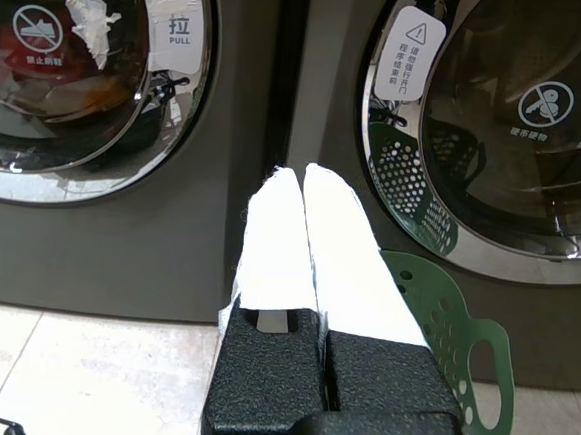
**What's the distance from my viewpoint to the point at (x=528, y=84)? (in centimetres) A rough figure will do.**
51 cm

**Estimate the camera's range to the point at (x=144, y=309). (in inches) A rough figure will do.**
35 in

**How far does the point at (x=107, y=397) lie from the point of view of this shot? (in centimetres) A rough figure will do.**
80 cm

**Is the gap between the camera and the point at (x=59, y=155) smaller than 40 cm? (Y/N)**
N

